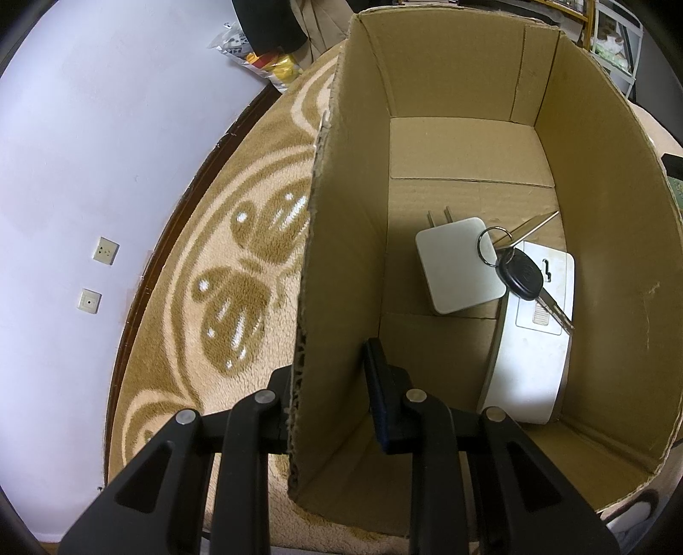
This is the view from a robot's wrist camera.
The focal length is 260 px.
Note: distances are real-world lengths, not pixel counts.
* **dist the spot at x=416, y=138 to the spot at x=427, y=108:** 3.1 cm.
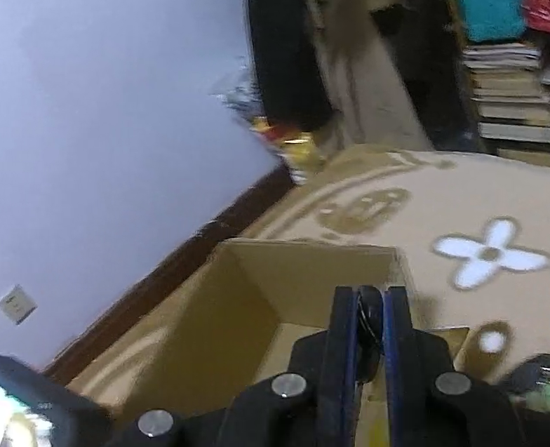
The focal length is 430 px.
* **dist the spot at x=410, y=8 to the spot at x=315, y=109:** 38.2 cm.
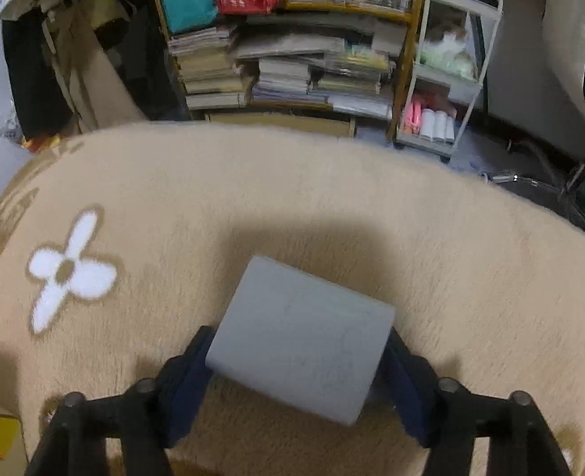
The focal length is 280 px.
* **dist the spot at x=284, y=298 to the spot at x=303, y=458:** 7.0 cm.
